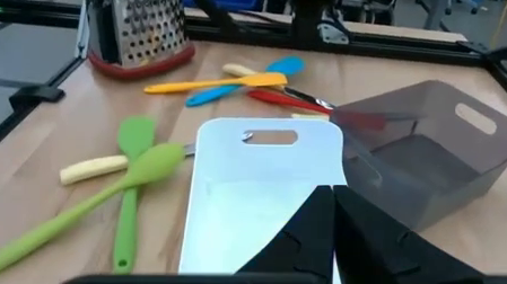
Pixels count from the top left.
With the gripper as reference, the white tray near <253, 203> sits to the left.
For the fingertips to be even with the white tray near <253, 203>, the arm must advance 0.231 m.
